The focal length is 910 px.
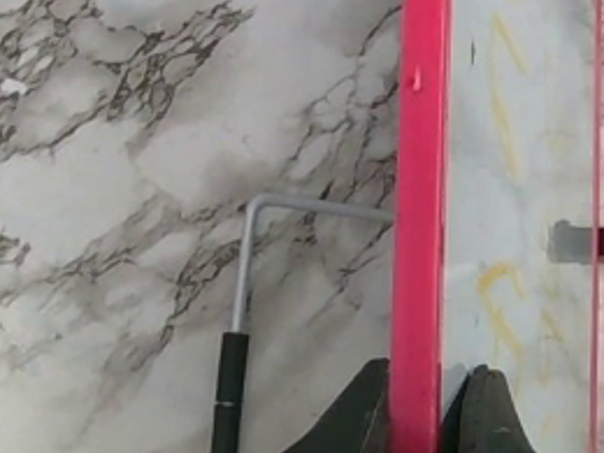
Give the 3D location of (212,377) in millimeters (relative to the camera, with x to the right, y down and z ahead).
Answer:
(-33, 57, 351)

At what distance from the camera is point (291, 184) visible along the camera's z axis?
367 mm

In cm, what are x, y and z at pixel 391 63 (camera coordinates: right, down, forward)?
(3.8, -6.8, 38.3)

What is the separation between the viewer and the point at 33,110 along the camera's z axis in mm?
347

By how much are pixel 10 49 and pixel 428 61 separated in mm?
255

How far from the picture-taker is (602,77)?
16.08 inches

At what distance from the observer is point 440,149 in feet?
0.41

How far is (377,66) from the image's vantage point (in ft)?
1.25

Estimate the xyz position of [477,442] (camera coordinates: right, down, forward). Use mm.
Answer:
(22, 27, 110)

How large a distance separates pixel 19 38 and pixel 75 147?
43mm

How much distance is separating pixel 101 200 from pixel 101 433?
0.275 feet

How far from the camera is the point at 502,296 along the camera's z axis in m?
0.17

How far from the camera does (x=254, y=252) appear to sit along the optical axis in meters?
0.36

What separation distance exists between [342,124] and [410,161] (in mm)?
252

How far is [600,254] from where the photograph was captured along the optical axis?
381 mm

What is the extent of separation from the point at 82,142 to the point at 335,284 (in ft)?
0.35

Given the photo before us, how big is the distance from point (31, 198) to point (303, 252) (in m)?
0.10

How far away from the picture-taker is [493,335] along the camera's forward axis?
0.16m
